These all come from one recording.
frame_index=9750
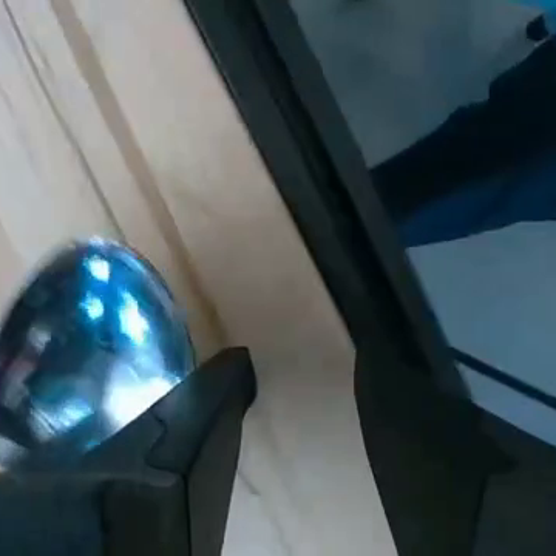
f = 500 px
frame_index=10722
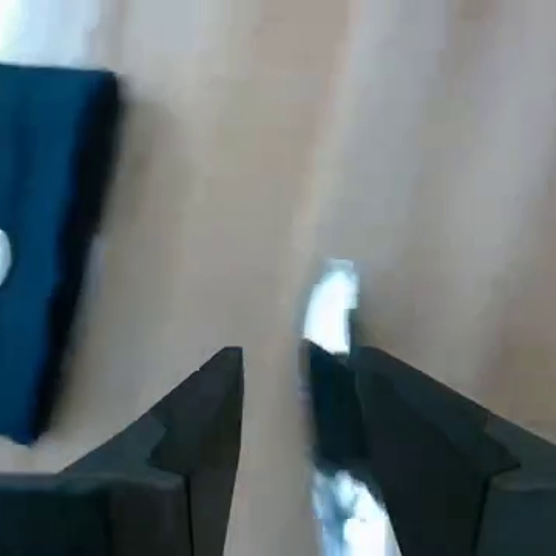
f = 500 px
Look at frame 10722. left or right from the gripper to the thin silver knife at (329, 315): right
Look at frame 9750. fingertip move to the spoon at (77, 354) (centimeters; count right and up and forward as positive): [-4.5, 0.7, -0.7]
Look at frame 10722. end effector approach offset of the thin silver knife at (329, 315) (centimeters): 3.6
